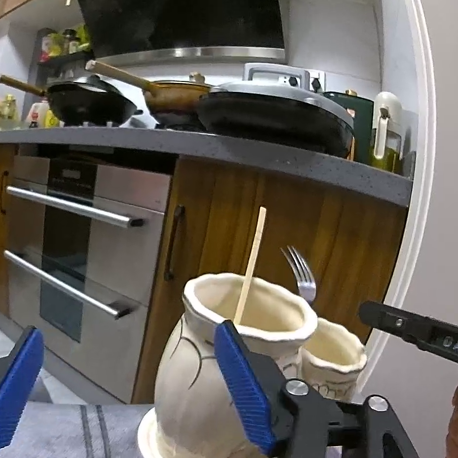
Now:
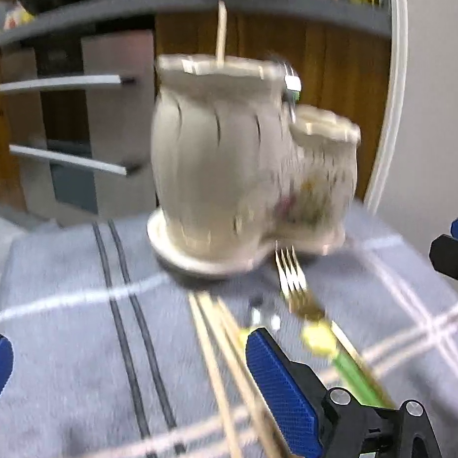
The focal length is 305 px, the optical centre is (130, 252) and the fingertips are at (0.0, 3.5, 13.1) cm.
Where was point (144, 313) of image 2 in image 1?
out of view
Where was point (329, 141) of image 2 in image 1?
[338, 372]
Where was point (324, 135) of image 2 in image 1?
[333, 367]
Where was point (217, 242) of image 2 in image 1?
out of view
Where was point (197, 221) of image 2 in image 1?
[191, 451]
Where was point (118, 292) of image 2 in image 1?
out of view
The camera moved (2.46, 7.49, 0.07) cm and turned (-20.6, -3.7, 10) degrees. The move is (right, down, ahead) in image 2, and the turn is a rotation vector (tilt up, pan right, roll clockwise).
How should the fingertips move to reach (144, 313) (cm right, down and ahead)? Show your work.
Same point in image 1: out of view, so can't triangulate
Depth by eye ≈ 20.3 cm
Right of the camera = (x − centre x) × depth / focal length = (144 − 130) × 20.3 / 305 = 0.9 cm
Down from the camera = (y − centre y) × depth / focal length = (313 − 252) × 20.3 / 305 = 4.1 cm
From the fingertips = (right, down, depth) − fingertips = (0.9, 4.1, 20.3) − (0.0, 3.5, 13.1) = (0.9, 0.6, 7.2) cm
Would closing now pinch that exact spot? no
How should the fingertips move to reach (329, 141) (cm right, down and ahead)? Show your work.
Same point in image 1: (338, 372)
Lens distortion: too large to triangulate
Depth by eye ≈ 16.5 cm
Right of the camera ≈ 13.6 cm
Down from the camera ≈ -7.5 cm
From the fingertips = (right, down, depth) − fingertips = (13.6, -7.5, 16.5) − (0.0, 3.5, 13.1) = (13.6, -11.0, 3.4) cm
Would closing now pinch that exact spot? no
